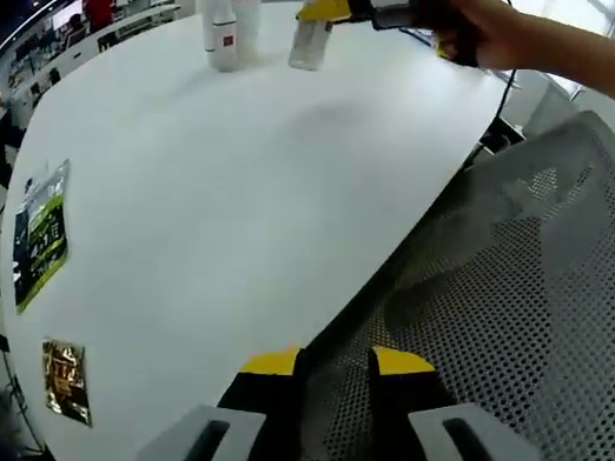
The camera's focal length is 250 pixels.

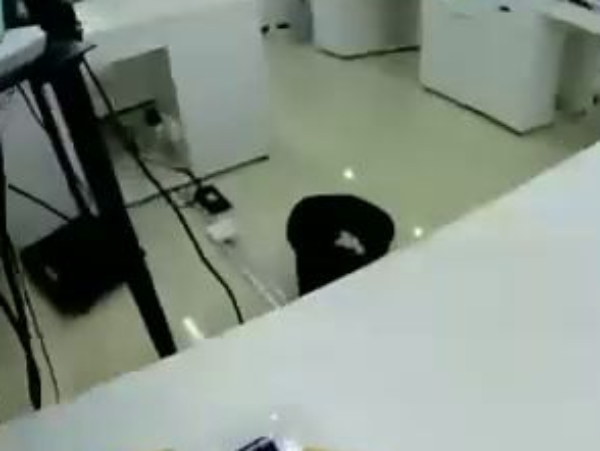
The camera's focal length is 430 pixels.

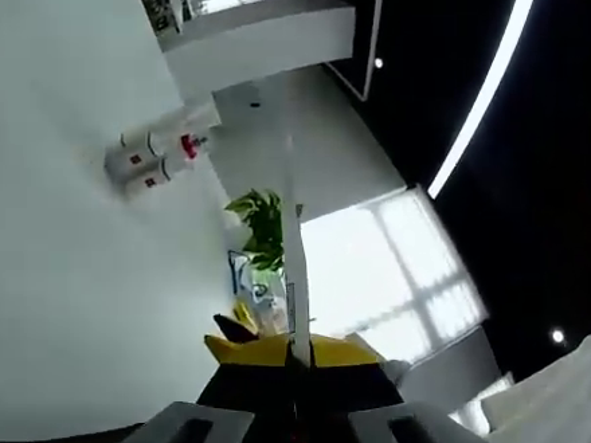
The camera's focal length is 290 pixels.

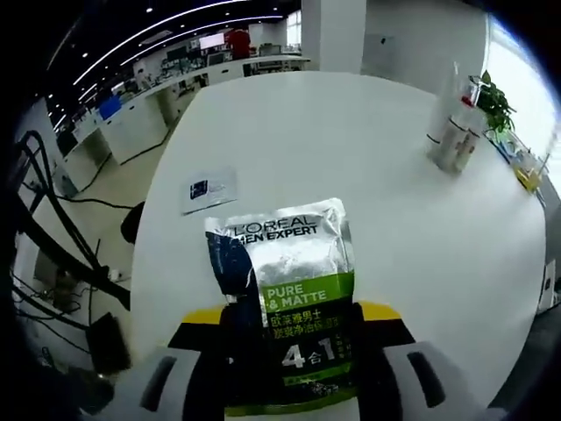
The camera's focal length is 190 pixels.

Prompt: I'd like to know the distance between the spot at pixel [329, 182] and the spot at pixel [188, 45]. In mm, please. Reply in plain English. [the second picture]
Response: Straight-line distance, the spot at pixel [329, 182] to the spot at pixel [188, 45]: 793 mm.

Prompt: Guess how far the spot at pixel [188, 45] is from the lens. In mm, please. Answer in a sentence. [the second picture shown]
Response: The camera is separated from the spot at pixel [188, 45] by 1485 mm.

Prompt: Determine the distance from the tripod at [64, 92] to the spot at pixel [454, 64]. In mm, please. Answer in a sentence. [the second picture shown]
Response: A string stretched from the tripod at [64, 92] to the spot at pixel [454, 64] would measure 2440 mm.

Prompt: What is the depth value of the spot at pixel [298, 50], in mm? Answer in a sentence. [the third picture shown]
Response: The distance from the camera to the spot at pixel [298, 50] is 2624 mm.

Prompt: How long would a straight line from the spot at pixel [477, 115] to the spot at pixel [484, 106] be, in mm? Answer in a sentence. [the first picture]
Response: The actual distance between the spot at pixel [477, 115] and the spot at pixel [484, 106] is close to 89 mm.

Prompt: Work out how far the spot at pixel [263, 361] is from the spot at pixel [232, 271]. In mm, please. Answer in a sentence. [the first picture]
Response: The spot at pixel [263, 361] and the spot at pixel [232, 271] sit about 75 mm from each other.

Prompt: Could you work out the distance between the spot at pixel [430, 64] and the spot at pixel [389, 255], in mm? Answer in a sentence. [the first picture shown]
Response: The direct distance between the spot at pixel [430, 64] and the spot at pixel [389, 255] works out to 584 mm.

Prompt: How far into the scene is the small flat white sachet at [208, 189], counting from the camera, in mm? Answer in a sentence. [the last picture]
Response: The distance from the camera to the small flat white sachet at [208, 189] comes out to 191 mm.

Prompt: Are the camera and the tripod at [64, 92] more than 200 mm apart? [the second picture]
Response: yes

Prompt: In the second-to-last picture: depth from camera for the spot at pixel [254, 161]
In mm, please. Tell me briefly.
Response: The spot at pixel [254, 161] sits 3084 mm from the camera.

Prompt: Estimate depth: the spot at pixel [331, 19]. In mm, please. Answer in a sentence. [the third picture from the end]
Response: The depth at the spot at pixel [331, 19] is 3081 mm.

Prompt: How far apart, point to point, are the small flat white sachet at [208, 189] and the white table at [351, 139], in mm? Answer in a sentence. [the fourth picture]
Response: The direct distance between the small flat white sachet at [208, 189] and the white table at [351, 139] works out to 212 mm.

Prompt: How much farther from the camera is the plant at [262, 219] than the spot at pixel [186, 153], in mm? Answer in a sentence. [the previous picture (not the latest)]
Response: Along the viewing axis, the plant at [262, 219] lies beyond the spot at pixel [186, 153] by 809 mm.

